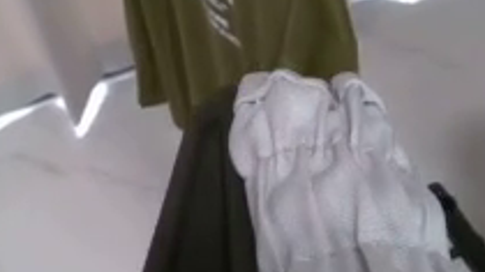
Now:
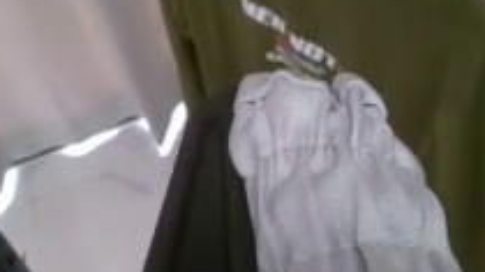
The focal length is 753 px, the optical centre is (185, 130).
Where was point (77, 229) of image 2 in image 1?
out of view
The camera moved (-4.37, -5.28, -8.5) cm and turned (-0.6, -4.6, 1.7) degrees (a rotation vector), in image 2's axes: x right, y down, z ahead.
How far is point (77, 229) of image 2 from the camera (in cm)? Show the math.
Match in image 1: out of view, so can't triangulate
Depth ≈ 154.7 cm
